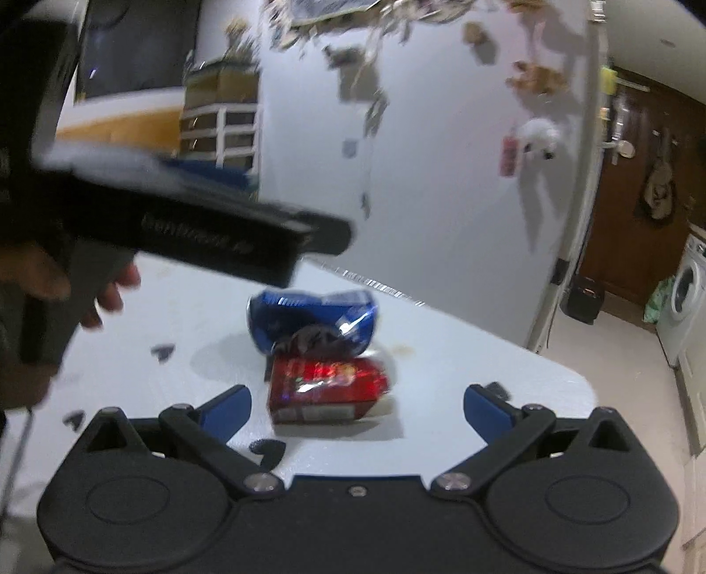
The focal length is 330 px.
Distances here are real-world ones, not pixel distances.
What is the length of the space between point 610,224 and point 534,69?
7.279ft

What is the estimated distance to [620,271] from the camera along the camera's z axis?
211.9 cm

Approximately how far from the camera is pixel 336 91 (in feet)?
2.925

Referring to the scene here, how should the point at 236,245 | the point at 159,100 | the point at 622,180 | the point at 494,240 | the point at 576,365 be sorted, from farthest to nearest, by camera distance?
1. the point at 622,180
2. the point at 576,365
3. the point at 159,100
4. the point at 494,240
5. the point at 236,245

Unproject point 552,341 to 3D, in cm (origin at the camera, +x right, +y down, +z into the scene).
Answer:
(110.0, 19.7, 165.1)

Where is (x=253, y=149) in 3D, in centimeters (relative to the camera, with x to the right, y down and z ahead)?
(-43.7, -64.0, 118.3)

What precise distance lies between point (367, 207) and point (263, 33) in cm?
90.1

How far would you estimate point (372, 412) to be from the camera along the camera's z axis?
241 mm

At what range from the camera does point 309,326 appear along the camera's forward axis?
0.827ft

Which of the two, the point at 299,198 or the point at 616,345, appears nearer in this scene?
the point at 299,198

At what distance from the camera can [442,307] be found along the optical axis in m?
0.969

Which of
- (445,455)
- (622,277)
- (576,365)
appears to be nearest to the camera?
(445,455)

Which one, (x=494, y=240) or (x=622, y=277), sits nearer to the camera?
(x=494, y=240)

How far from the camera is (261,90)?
3.507ft

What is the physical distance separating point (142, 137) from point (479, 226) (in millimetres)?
1536

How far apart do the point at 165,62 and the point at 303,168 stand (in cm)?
112.0

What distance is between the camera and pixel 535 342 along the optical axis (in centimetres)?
86.0

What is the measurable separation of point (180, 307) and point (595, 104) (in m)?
0.916

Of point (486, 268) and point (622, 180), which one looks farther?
point (622, 180)

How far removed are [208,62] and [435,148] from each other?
979 mm

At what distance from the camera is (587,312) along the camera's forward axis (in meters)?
1.831

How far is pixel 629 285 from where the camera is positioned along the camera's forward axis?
2101 millimetres

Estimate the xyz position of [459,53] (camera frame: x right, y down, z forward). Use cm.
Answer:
(25.1, -64.9, 62.8)
